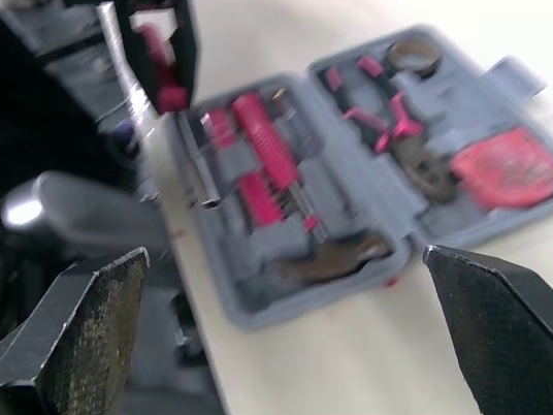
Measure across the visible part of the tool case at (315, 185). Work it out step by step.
True size ≈ 24.2 cm
Edge pixels: (198, 227), (522, 112)
Size in the image = √((522 - 198)² + (227 - 112)²) = 344 px
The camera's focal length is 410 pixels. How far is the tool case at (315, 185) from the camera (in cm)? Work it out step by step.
Depth = focal length · true size / size in the image = 410 · 24.2 / 344 = 28.8 cm
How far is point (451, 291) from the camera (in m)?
0.091
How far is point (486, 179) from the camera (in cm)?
25.6
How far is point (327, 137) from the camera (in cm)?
30.0
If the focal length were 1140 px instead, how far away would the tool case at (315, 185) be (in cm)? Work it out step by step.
Depth = focal length · true size / size in the image = 1140 · 24.2 / 344 = 80.2 cm
